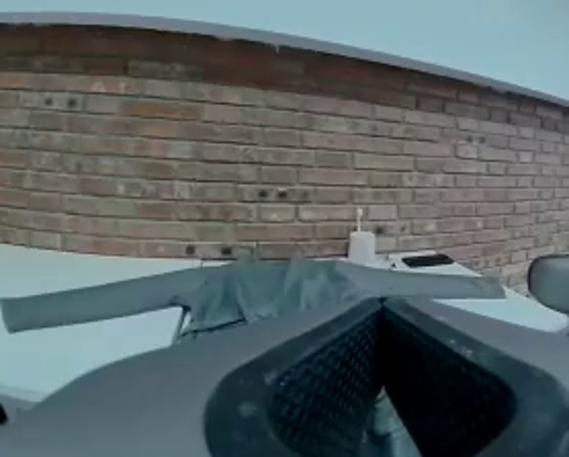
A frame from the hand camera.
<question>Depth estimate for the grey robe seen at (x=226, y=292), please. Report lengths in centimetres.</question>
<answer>about 72.8 centimetres</answer>
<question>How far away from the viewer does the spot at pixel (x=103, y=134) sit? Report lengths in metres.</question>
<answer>about 0.878 metres</answer>
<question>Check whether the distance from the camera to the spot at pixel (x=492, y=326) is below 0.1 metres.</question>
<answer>yes</answer>
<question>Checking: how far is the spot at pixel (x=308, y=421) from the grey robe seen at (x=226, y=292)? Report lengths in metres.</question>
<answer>about 0.673 metres</answer>
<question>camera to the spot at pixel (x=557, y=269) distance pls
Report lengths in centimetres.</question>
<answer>about 10.6 centimetres</answer>
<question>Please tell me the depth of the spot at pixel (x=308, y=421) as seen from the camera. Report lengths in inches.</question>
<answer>about 3.0 inches</answer>
